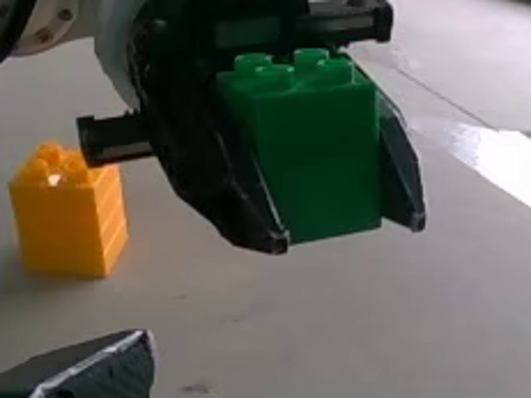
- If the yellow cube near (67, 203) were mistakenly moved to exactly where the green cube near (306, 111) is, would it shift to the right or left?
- Right
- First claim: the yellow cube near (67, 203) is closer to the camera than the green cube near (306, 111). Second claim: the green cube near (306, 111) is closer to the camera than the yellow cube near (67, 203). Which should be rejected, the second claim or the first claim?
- The first claim
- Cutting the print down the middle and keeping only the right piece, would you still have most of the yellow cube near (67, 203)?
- No
